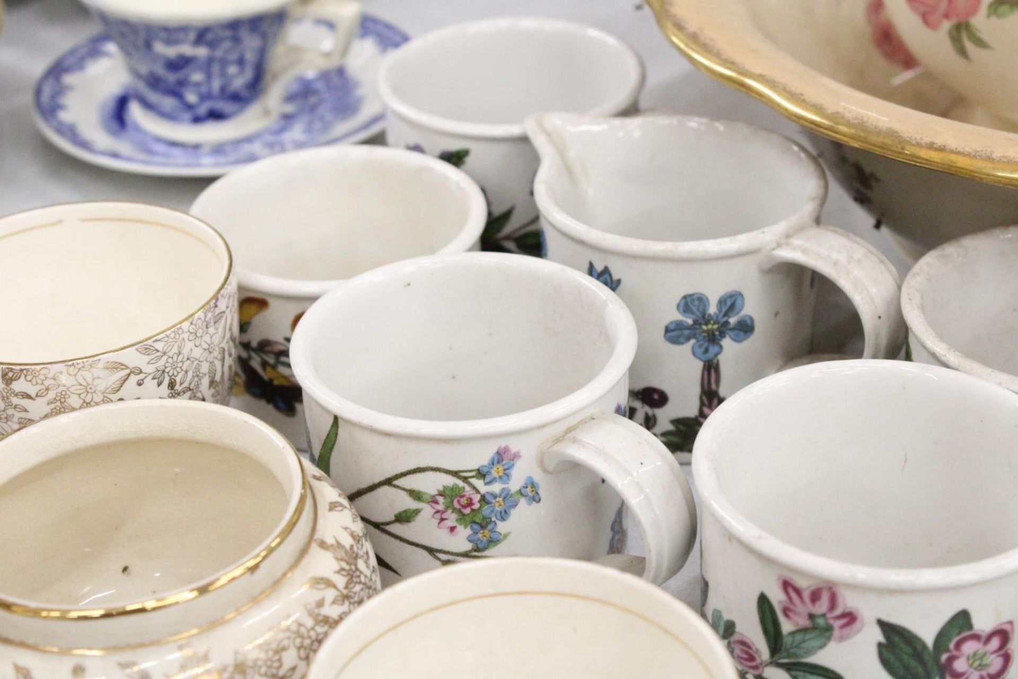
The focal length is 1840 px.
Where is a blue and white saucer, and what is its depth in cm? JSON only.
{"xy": [127, 147], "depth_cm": 65.1}
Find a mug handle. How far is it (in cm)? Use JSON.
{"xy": [634, 487], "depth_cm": 41.7}
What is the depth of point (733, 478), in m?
0.427
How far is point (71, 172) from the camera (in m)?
0.657
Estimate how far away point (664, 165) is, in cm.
54.7
